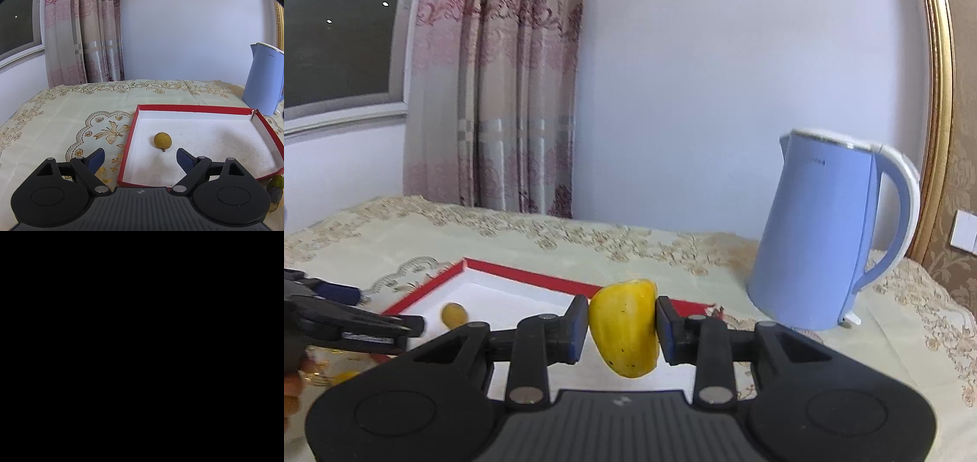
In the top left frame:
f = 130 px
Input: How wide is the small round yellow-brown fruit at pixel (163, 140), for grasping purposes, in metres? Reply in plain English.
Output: About 0.033m.
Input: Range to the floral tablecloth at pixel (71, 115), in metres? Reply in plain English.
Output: It's roughly 0.333m from the lens.
